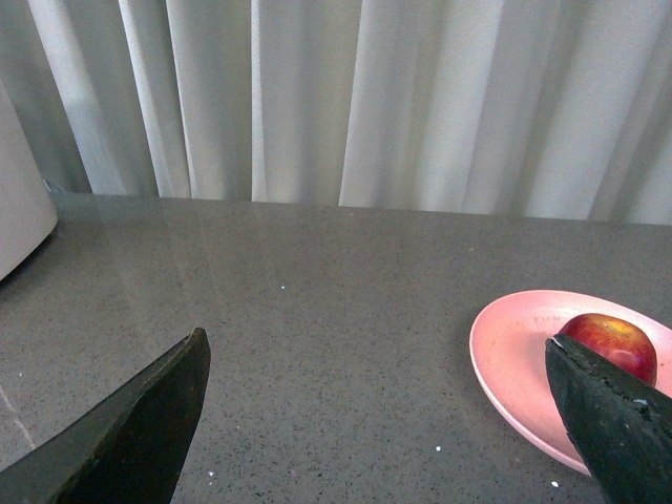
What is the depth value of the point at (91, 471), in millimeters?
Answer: 61mm
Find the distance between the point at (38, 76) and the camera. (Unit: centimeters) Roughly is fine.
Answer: 68cm
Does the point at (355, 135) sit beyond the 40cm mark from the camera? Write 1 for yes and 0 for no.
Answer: 1
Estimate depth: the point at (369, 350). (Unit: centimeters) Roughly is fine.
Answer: 44cm
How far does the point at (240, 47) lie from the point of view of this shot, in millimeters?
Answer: 631mm
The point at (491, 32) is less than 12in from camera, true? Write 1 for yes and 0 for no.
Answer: 0
